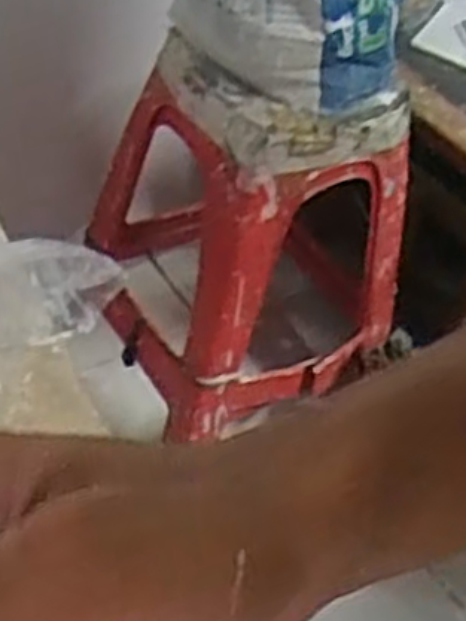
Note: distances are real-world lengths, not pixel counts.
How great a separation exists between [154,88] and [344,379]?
0.427 meters

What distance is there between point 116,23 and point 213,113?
1.322 feet

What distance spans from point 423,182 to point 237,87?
0.311 metres

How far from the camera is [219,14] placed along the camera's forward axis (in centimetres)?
104.1

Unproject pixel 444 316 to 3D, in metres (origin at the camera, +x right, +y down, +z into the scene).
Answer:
(0.261, 0.007, 1.309)

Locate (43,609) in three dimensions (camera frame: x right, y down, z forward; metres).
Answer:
(-0.034, 0.054, 0.199)

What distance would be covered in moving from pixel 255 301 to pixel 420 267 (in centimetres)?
23.1

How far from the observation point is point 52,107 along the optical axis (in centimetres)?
152.1

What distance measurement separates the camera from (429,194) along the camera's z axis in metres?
1.281

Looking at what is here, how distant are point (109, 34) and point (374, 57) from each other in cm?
49.8

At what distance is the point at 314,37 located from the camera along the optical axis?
1.035 meters

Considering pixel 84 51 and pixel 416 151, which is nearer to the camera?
pixel 416 151

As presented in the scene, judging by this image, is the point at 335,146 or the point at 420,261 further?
the point at 420,261

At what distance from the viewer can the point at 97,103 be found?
5.124ft

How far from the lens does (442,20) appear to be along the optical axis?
1.482 meters

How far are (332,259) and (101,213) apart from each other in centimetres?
32.8

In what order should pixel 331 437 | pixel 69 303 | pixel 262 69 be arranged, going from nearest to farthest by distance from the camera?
pixel 331 437
pixel 69 303
pixel 262 69

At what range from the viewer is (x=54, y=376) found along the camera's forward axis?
0.779m

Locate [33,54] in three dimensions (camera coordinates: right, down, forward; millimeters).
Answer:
(-265, -341, 1412)

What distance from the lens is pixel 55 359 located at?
79.4 centimetres

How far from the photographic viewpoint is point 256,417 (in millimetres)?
1284

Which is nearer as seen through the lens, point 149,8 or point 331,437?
point 331,437

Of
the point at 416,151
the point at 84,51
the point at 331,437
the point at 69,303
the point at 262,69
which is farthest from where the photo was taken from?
the point at 84,51
